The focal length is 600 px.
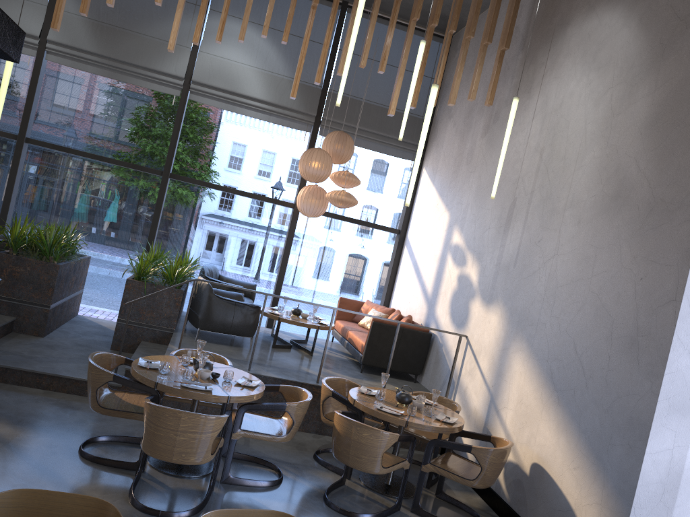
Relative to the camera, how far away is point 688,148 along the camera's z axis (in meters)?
4.19

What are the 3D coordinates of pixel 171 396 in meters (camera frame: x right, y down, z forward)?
(-1.52, 1.22, 5.25)

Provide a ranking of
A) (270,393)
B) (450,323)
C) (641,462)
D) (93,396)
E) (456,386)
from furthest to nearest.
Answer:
1. (450,323)
2. (456,386)
3. (270,393)
4. (93,396)
5. (641,462)

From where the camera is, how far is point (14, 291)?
23.2 ft

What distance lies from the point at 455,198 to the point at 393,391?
3.21 meters

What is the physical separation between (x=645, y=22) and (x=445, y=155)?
13.4 feet

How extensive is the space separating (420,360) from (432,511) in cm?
277

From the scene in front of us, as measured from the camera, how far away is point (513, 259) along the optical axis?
626cm

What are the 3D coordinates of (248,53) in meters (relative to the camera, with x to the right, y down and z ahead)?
(-1.49, -3.18, 9.26)

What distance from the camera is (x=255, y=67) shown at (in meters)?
9.28

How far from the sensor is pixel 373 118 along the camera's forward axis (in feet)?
31.8

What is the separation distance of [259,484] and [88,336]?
4.03 m

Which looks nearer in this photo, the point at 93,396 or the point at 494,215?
the point at 93,396

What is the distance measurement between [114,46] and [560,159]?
6640 mm

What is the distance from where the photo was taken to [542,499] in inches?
193

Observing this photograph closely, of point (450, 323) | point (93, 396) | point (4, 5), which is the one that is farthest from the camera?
point (4, 5)

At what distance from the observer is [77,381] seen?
236 inches

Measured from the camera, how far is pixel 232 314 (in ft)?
24.0

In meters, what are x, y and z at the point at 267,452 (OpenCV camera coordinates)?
(-0.74, 1.84, 5.66)

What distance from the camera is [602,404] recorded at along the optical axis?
446cm

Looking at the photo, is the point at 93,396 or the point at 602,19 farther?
the point at 602,19

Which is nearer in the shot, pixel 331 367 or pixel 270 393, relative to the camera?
pixel 270 393

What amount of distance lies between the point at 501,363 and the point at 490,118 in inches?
130
